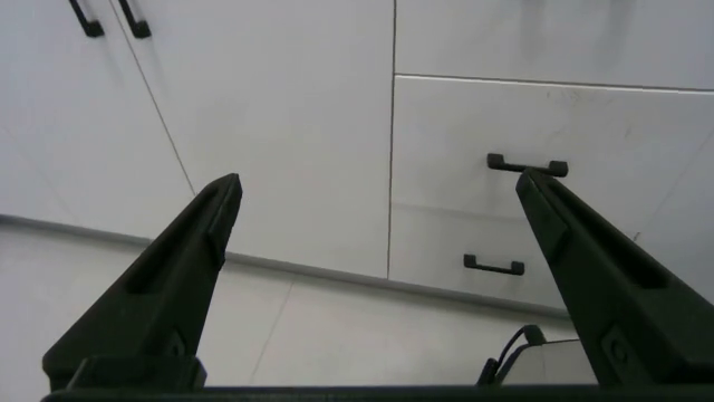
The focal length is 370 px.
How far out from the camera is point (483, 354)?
0.686 meters

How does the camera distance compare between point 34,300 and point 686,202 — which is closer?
point 686,202

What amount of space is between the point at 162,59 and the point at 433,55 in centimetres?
36.6

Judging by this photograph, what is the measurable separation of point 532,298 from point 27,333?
0.999m

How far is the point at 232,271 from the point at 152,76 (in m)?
0.446

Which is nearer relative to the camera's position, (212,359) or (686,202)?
(686,202)

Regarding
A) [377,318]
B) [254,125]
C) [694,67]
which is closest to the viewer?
[694,67]

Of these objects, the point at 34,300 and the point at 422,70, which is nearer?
the point at 422,70

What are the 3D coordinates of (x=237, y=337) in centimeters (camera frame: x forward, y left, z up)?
(72.6, 23.4, -26.1)

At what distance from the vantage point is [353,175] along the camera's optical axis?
21.84 inches

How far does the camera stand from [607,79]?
1.323 ft

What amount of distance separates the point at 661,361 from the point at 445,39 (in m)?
0.407

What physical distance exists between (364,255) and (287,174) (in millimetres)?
201

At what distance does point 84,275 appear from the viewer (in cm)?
83.8

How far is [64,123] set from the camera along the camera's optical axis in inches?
24.46

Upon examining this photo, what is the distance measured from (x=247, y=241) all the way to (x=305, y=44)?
1.308 feet

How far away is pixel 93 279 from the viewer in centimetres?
83.1

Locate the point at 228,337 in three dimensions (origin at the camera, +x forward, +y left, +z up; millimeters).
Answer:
(726, 252, -261)

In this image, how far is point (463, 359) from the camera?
682mm

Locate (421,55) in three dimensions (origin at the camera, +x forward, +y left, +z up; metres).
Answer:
(0.427, -0.077, 0.176)

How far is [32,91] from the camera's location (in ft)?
1.950

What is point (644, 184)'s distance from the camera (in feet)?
1.539

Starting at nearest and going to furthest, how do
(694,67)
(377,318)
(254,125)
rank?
1. (694,67)
2. (254,125)
3. (377,318)
